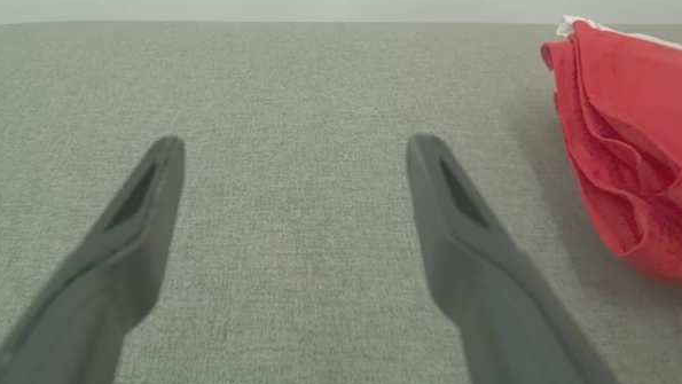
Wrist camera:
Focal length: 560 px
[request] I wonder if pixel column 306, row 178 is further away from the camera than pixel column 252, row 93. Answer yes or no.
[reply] No
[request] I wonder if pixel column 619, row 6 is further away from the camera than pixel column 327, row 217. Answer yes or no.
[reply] Yes
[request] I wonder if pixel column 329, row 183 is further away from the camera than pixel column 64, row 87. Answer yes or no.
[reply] No
